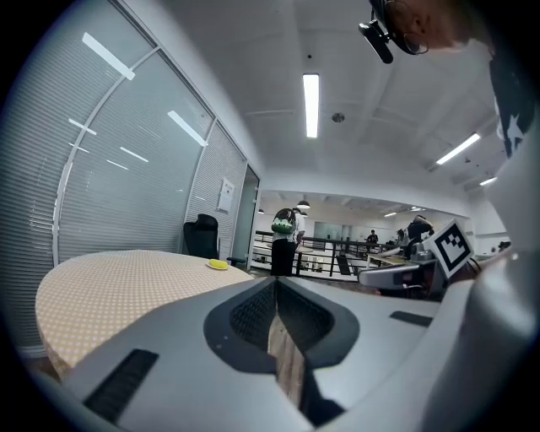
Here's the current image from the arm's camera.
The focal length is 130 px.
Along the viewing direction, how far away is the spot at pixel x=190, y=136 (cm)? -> 109.3 centimetres, roughly.
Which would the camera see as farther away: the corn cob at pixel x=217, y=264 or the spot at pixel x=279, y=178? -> Probably the spot at pixel x=279, y=178.
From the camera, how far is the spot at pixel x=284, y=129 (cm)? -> That's 249.9 centimetres.
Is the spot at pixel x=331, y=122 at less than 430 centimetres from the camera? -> yes
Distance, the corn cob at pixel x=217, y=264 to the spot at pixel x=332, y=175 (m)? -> The distance is about 3.189 metres.
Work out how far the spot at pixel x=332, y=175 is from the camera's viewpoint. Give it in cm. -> 298.0 centimetres or so.
